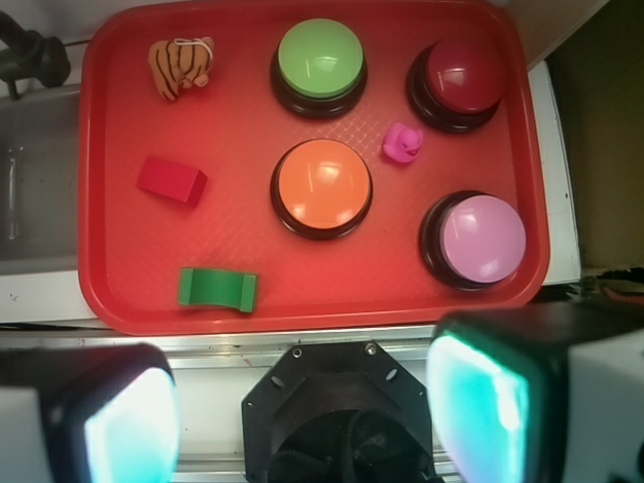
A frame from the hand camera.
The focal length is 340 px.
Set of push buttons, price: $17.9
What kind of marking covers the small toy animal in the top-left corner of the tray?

It has dark stripes on an orange-brown body.

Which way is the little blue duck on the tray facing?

There's no blue duck; it's pink.

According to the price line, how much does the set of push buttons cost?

The set of push buttons costs $17.9.

How far away does the spot at pixel <126, 255> sit from the point where this was shot in millimeters? Tell me briefly.

Roughly 285 mm from the viewpoint.

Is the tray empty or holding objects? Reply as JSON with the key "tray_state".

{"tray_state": "holding objects"}

From where this photo was taken, how far away is the red button at <464, 79> in millimeters? Tell me briefly.

That's 284 mm.

How far away from the viewer does the point at <171, 180> sit in millimeters? Tell me briefly.

Depth: 281 mm.

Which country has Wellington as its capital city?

Wellington is the capital of New Zealand.

